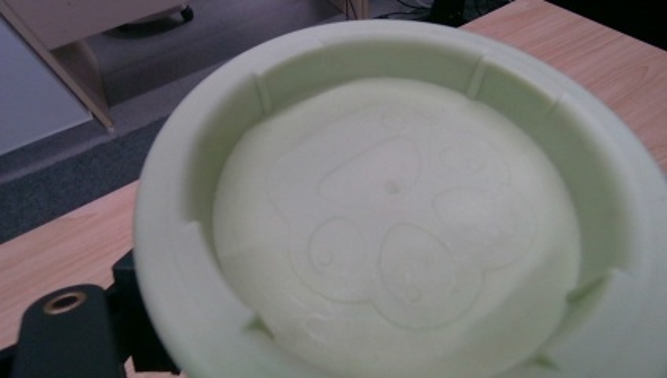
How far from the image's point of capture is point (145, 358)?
61mm

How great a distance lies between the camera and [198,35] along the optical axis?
1.662 m

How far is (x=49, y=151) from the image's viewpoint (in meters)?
1.280

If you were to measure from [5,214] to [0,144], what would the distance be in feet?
0.967

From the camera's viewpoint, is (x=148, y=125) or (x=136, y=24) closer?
(x=148, y=125)

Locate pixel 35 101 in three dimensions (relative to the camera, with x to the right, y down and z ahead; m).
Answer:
(-1.037, -0.305, 1.177)

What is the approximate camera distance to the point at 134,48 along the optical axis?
5.412 feet

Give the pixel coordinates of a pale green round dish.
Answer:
(394, 213)

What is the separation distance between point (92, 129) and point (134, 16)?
47.1 cm

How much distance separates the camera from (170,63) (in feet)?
5.063

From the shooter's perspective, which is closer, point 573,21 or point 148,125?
point 573,21

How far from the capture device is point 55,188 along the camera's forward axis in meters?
1.176

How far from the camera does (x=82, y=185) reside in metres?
1.174

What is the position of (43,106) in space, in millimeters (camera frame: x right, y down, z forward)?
(-1028, -293, 1198)

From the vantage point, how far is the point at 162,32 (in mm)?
1716

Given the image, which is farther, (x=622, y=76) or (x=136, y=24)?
(x=136, y=24)

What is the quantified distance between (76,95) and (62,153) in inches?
9.17

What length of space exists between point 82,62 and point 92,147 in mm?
410
